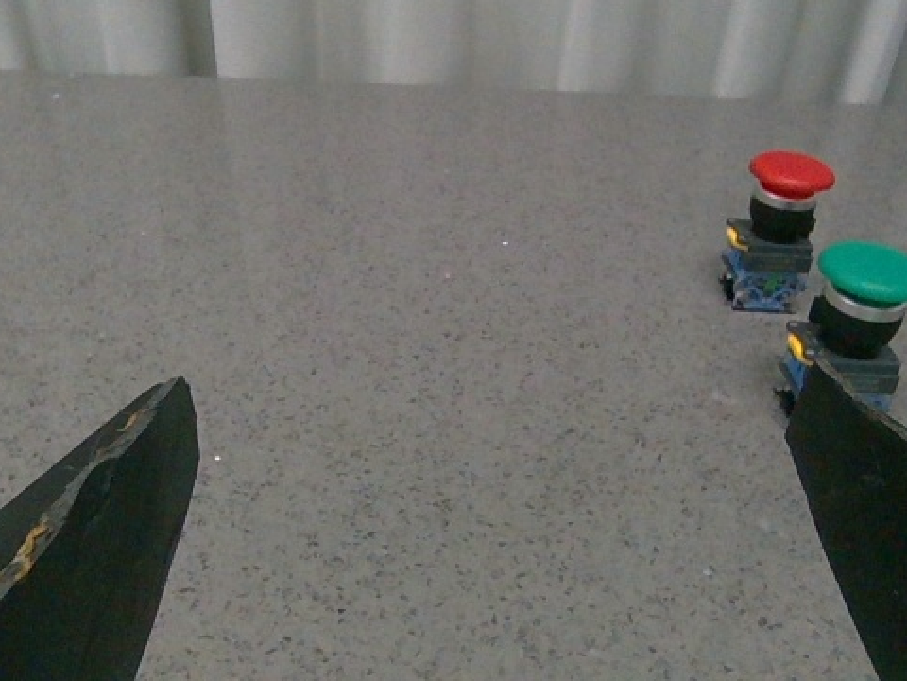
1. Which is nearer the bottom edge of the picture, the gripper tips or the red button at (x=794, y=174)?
the gripper tips
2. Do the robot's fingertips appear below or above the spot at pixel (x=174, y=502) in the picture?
above
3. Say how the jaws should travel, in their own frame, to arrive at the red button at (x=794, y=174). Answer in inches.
6.8 to the right / 3.2 down / 9.6 forward
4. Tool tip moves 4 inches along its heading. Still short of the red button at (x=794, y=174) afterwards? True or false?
true
